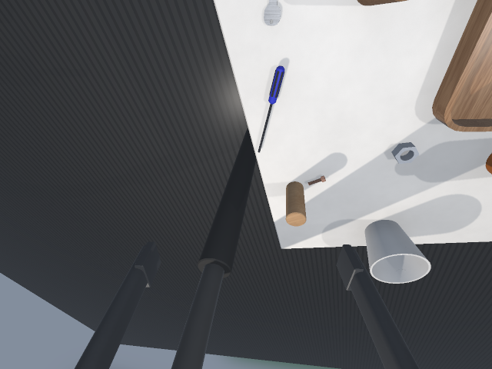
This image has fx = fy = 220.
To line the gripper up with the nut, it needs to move 228 millimetres to the right.
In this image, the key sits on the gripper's right.
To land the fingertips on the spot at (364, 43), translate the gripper 129 millimetres to the right, 111 millimetres up and 204 millimetres forward.
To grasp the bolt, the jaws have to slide right.
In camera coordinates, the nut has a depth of 308 millimetres.
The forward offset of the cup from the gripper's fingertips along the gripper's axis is 160 millimetres.
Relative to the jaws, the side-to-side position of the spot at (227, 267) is 51 millimetres to the left.
